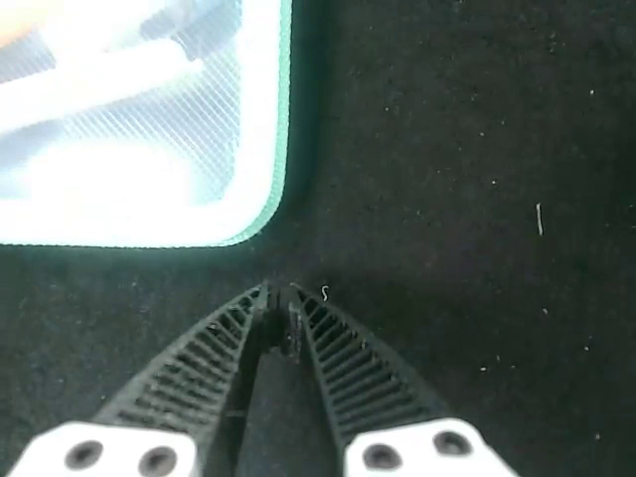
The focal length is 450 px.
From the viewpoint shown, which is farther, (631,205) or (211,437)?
(631,205)

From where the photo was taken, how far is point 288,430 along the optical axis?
0.161 m

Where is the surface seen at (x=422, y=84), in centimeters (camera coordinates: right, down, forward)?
(3.7, -4.9, 15.1)

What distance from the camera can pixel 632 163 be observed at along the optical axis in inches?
5.79

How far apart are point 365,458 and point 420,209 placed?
0.092 meters

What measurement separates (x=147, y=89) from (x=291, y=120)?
2.04 inches

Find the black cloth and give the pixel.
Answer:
(477,149)

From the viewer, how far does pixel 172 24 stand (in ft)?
0.518

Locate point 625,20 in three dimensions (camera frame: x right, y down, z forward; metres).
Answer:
(0.105, -0.071, 0.149)

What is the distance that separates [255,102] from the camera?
0.473 feet

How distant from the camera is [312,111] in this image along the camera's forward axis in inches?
6.08

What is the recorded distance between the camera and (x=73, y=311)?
16.3 centimetres

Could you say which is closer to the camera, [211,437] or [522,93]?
[211,437]

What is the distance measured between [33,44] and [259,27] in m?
0.084

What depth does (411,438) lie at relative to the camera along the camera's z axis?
7.7 centimetres

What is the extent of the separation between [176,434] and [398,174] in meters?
0.105

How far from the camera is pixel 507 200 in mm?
149

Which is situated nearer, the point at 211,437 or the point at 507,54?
the point at 211,437
